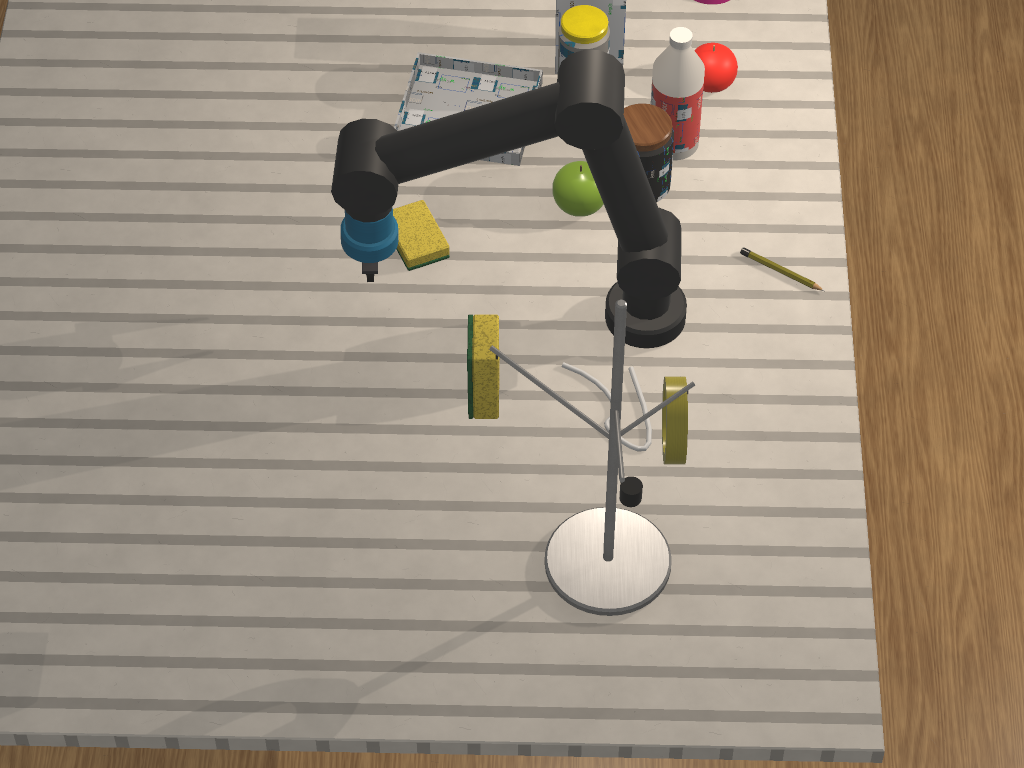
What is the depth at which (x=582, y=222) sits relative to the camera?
11.206 feet

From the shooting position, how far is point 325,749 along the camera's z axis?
2940 millimetres

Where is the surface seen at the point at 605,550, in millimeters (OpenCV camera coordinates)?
(112, 200, 3042)

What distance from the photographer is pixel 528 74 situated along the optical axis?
11.707ft

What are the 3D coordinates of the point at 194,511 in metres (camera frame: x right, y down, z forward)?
(-0.391, 0.157, 3.121)

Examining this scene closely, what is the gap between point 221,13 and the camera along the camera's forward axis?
144.34 inches

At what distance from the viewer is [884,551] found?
3.890 m

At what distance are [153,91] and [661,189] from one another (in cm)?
73.8

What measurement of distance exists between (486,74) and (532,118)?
0.609 m

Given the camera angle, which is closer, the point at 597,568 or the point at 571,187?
the point at 597,568

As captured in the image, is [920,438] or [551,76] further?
[920,438]

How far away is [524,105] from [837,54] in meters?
1.684

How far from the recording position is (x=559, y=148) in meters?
3.500

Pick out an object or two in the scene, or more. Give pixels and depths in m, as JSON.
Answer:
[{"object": "sponge", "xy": [483, 366], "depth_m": 2.887}]

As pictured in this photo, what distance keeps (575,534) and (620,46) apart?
0.805 m

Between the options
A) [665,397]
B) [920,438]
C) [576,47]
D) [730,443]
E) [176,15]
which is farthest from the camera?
[920,438]

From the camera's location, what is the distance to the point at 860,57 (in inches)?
179.28

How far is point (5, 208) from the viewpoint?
3432 millimetres
